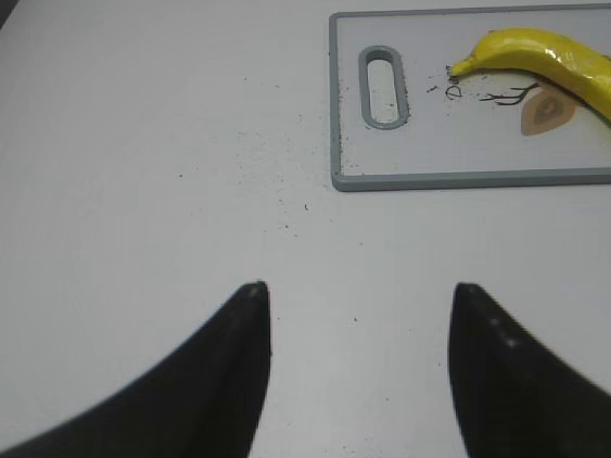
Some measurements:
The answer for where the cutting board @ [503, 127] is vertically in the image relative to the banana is down.
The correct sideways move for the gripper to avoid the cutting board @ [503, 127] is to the left.
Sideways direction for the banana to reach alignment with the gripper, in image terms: left.
